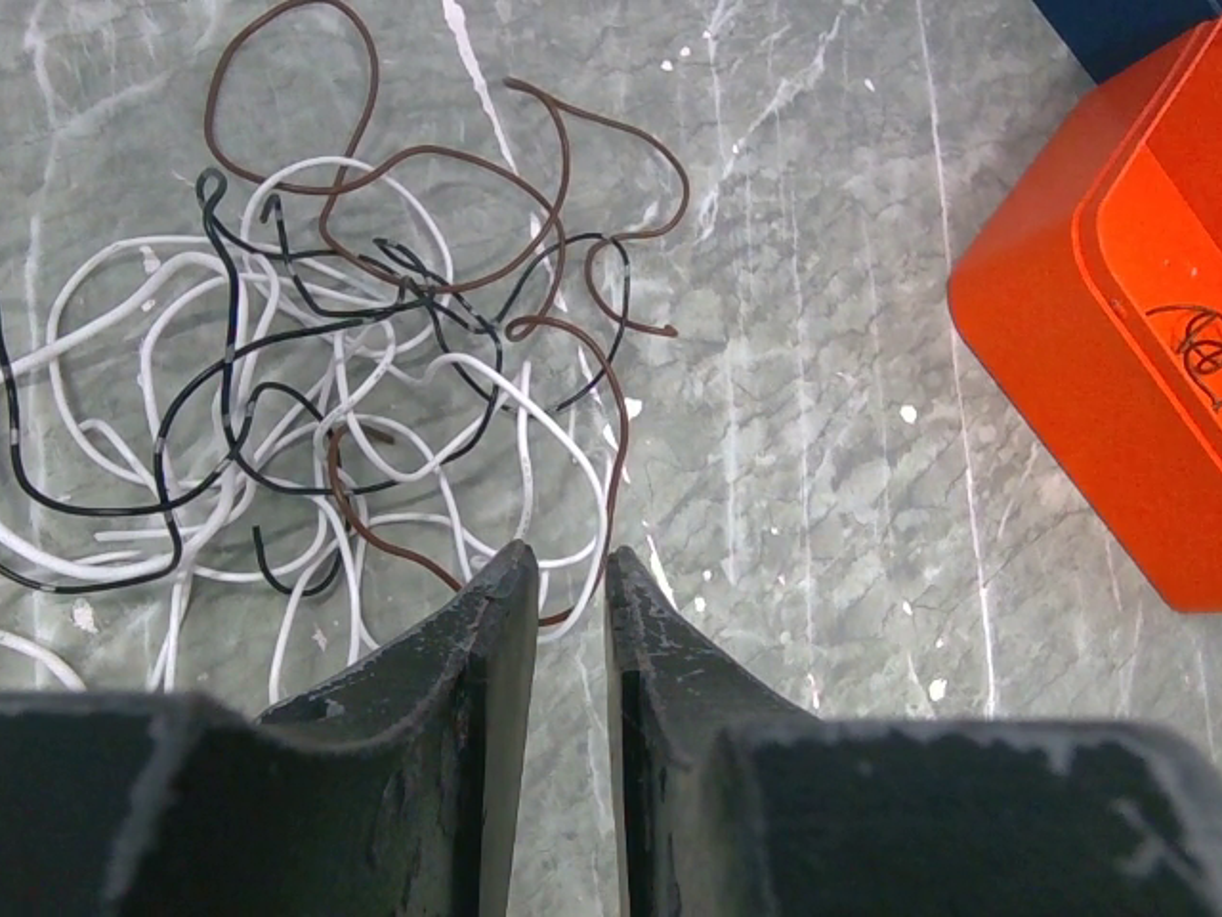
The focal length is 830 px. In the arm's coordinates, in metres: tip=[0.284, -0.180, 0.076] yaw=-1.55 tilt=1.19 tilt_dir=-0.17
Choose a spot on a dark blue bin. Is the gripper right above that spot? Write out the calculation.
Dark blue bin: at (1108, 39)
Going straight down, the gripper lands at: (461, 594)
Offset right in the image ~ 0.282 m
Offset up in the image ~ 0.266 m
Image right, in the arm's axes = (cos(yaw), sin(yaw)) = (cos(-1.55), sin(-1.55)) = (0.021, -1.000)
Image up, in the arm's axes = (-sin(yaw), cos(yaw)) = (1.000, 0.021)
Move = offset right * image right + offset up * image up = 0.282 * (0.021, -1.000) + 0.266 * (1.000, 0.021) = (0.272, -0.276) m
New position = tip + move = (0.284, -0.180) + (0.272, -0.276) = (0.556, -0.456) m
Distance to move = sqrt(0.272**2 + (-0.276)**2) = 0.388 m
Lined up (within 0.02 m)? 0.388 >= 0.02, so no
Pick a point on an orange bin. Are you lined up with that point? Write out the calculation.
Orange bin: at (1186, 209)
Going straight down, the gripper lands at: (461, 594)
Offset right in the image ~ 0.348 m
Offset up in the image ~ 0.206 m
Image right, in the arm's axes = (cos(yaw), sin(yaw)) = (cos(-1.55), sin(-1.55)) = (0.021, -1.000)
Image up, in the arm's axes = (-sin(yaw), cos(yaw)) = (1.000, 0.021)
Move = offset right * image right + offset up * image up = 0.348 * (0.021, -1.000) + 0.206 * (1.000, 0.021) = (0.213, -0.344) m
New position = tip + move = (0.284, -0.180) + (0.213, -0.344) = (0.497, -0.524) m
Distance to move = sqrt(0.213**2 + (-0.344)**2) = 0.405 m
Lined up (within 0.02 m)? 0.405 >= 0.02, so no
